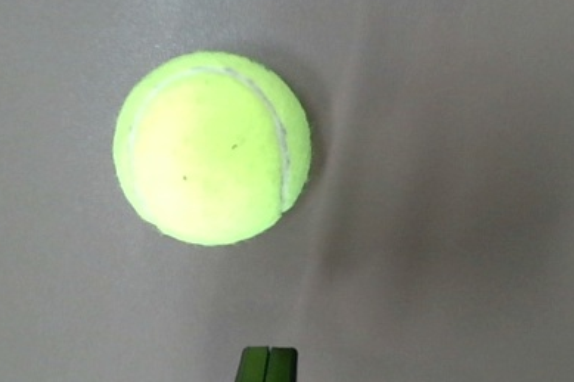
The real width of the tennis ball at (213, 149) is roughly 6.5 centimetres.
